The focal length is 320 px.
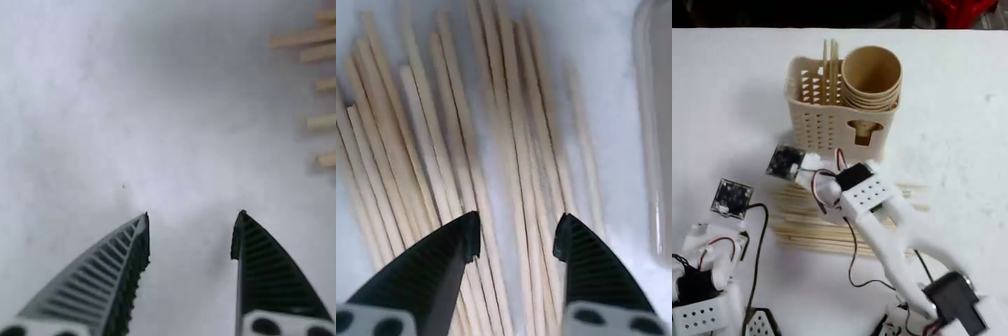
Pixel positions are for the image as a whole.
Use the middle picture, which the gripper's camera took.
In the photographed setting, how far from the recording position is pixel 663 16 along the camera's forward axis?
16.6 cm

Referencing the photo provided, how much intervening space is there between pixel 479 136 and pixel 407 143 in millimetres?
38

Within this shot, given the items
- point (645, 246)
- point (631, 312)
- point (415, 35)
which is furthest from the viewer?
point (645, 246)

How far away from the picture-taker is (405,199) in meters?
0.171

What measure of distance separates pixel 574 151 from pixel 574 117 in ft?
0.064

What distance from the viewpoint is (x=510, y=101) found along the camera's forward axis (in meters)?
0.171

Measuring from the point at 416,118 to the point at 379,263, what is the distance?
0.085 m

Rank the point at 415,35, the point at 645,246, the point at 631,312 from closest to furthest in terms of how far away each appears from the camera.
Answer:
the point at 631,312 < the point at 415,35 < the point at 645,246

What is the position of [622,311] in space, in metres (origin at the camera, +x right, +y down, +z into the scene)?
(0.028, 0.033, 0.077)

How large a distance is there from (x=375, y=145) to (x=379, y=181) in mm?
19

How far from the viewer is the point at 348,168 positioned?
0.159 metres

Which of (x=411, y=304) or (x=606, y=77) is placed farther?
(x=606, y=77)

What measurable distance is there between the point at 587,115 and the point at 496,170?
0.060 m

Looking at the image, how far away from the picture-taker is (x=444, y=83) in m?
0.157

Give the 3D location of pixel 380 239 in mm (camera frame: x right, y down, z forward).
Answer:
(-68, 40, 173)

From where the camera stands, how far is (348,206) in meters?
0.165

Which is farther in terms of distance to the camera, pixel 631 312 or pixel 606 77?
pixel 606 77

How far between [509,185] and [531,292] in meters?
0.074

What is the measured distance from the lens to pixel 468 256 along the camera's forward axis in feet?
0.397

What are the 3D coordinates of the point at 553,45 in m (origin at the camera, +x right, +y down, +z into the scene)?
(0.026, -0.064, 0.169)

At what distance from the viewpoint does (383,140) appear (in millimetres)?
158

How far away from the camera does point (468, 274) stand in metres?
0.190
